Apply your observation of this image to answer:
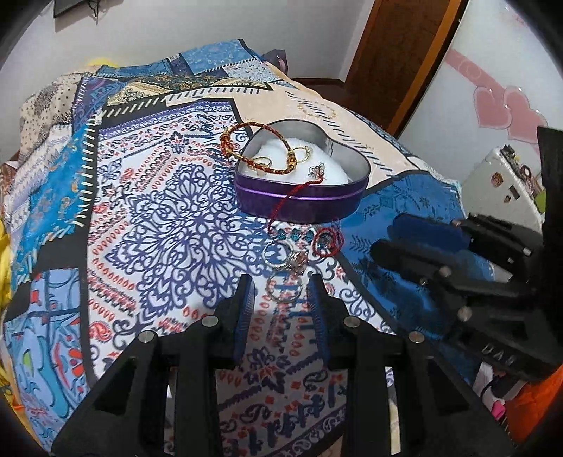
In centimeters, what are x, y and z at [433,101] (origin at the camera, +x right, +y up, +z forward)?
(76.8, 63.5, 75.6)

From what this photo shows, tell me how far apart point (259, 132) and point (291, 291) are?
129mm

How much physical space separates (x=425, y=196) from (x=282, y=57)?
4.562 ft

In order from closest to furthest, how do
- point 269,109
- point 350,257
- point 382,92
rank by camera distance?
point 350,257 < point 269,109 < point 382,92

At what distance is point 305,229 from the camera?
0.155 m

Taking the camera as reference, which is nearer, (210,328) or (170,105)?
(210,328)

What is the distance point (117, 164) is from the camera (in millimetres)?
156

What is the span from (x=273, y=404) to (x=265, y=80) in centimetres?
60.9

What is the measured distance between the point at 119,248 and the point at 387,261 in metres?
0.175

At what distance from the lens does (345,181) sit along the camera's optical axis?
0.528 ft

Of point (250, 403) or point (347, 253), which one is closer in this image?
point (250, 403)

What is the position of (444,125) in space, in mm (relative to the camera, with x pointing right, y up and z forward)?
(817, 507, 767)

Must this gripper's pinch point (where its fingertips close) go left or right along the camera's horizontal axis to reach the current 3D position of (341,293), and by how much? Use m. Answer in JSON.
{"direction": "right", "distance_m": 0.038}

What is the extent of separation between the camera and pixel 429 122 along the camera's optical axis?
0.839 m

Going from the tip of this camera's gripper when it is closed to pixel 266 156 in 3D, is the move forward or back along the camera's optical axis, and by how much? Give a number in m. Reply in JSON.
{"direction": "forward", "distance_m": 0.037}

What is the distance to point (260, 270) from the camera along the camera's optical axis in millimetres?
134

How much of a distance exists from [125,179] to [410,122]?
4.170 ft

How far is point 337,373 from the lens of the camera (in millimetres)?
97

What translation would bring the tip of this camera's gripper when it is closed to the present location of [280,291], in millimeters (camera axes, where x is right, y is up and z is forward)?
(0, -4, -4)

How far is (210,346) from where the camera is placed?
0.213ft

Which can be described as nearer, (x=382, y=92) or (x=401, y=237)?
(x=401, y=237)

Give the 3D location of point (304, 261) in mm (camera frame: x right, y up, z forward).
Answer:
(14, -23, 141)

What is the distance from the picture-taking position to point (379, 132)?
0.265 meters

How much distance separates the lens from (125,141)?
0.167 m

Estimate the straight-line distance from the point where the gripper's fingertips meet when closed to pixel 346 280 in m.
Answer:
0.043

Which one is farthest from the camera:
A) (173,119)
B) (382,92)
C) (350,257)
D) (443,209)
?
(382,92)

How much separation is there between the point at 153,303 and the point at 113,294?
2.8cm
